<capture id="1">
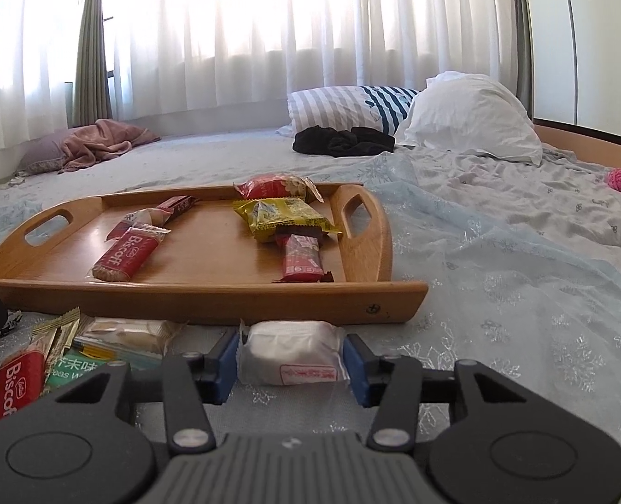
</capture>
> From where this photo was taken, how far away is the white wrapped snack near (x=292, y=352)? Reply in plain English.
Its depth is about 13.4 cm.
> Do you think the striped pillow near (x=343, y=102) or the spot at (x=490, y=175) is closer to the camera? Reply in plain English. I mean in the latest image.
The spot at (x=490, y=175).
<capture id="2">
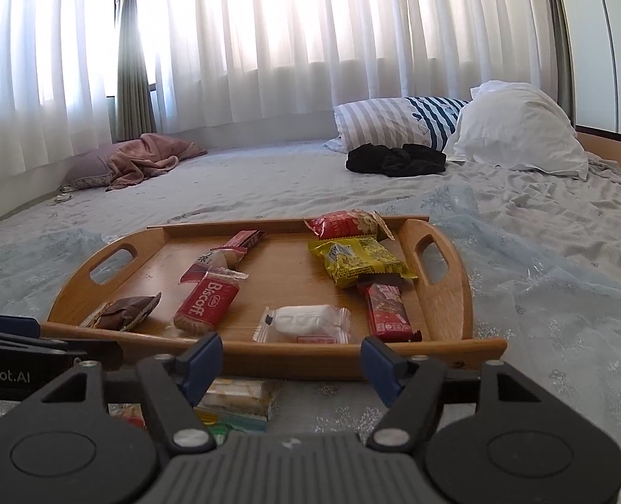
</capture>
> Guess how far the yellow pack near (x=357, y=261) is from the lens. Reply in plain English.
I'd say 30.0 cm.
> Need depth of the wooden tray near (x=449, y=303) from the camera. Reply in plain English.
It's 23.1 cm away.
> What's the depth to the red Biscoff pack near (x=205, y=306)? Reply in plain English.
The camera is 25.8 cm from the red Biscoff pack near (x=205, y=306).
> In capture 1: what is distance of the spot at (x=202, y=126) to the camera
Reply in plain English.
Its depth is about 162.8 cm.
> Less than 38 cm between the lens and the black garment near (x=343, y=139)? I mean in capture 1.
No
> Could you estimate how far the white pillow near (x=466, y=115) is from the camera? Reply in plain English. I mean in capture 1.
About 89.2 cm from the camera.
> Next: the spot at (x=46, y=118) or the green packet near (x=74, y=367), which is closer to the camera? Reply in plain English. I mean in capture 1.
The green packet near (x=74, y=367) is closest.
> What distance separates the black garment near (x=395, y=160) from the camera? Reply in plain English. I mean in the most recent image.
I'd say 78.9 cm.
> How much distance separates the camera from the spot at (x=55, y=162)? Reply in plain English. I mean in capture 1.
Depth: 98.1 cm.
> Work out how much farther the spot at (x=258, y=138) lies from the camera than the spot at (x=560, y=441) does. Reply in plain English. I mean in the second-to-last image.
115.1 cm more distance.
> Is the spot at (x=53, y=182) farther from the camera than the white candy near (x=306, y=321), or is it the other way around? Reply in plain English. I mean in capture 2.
That would be the spot at (x=53, y=182).
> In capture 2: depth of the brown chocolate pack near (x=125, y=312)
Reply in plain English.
Roughly 24.0 cm from the viewpoint.
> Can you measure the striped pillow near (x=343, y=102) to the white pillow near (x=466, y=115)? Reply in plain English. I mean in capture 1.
The distance is about 47.4 cm.
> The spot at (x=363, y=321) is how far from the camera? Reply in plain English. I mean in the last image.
The camera is 25.0 cm from the spot at (x=363, y=321).
